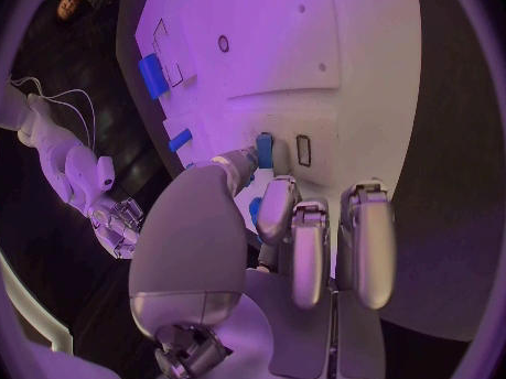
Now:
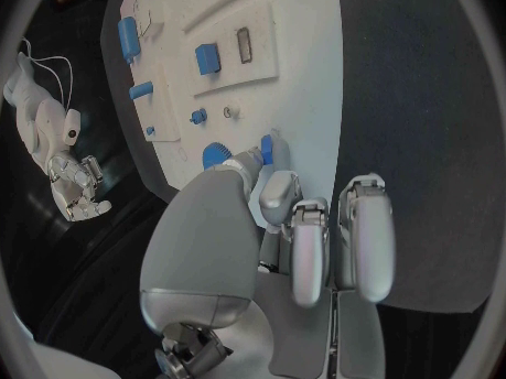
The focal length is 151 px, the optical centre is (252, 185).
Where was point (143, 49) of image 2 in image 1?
[174, 91]
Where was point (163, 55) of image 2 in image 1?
[201, 108]
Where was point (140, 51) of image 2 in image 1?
[169, 91]
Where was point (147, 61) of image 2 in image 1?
[179, 104]
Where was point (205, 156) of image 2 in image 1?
[254, 210]
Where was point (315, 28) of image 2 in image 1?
[377, 156]
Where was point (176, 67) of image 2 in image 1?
[219, 127]
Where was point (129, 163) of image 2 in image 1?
[158, 161]
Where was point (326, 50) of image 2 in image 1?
[382, 177]
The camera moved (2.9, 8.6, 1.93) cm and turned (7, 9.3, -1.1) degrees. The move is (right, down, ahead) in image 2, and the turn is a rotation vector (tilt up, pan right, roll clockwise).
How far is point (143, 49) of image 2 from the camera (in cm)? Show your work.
Match in image 1: (174, 91)
Lens distortion: too large to triangulate
Depth by eye ≈ 18.0 cm
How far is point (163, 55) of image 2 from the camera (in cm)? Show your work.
Match in image 1: (201, 108)
Lens distortion: too large to triangulate
Depth by eye ≈ 16.3 cm
